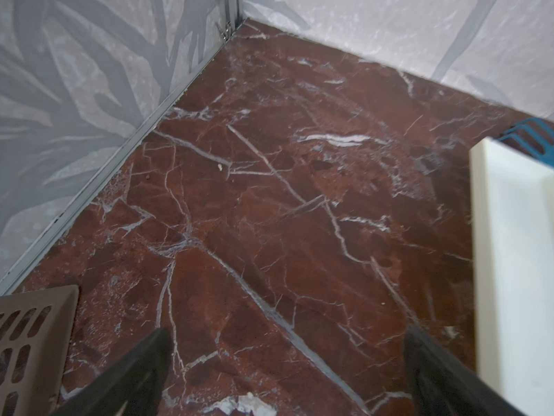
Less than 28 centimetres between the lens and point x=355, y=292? Yes
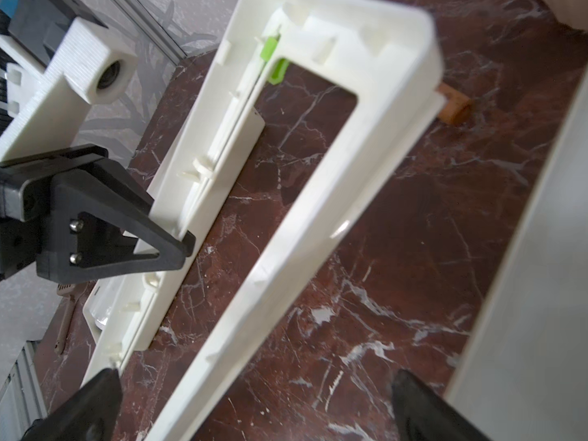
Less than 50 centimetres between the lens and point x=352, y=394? Yes
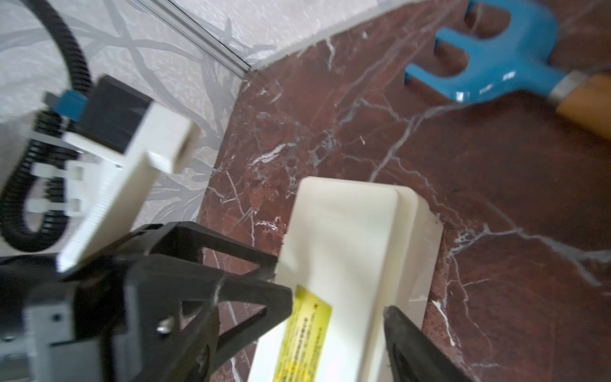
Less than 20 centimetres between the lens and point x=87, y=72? Yes
